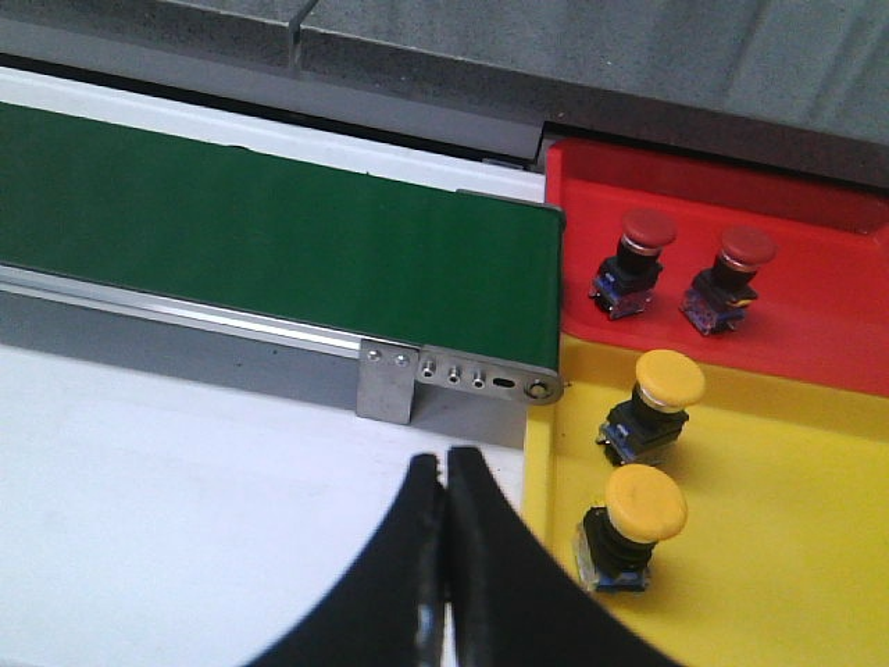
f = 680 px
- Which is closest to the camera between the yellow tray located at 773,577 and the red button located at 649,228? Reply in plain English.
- Depth-wise, of the yellow tray located at 773,577 and the red button located at 649,228, the nearer is the yellow tray.
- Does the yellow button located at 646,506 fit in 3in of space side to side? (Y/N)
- Y
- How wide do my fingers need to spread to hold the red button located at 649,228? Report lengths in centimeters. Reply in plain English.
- The red button located at 649,228 measures 3.5cm across.
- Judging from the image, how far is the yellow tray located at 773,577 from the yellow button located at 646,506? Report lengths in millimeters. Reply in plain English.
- The yellow tray located at 773,577 and the yellow button located at 646,506 are 122mm apart.
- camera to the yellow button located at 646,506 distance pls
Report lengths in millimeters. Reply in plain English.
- Along the camera's viewing axis, the yellow button located at 646,506 is 311mm out.
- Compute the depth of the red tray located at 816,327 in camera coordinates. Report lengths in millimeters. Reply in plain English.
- Along the camera's viewing axis, the red tray located at 816,327 is 527mm out.
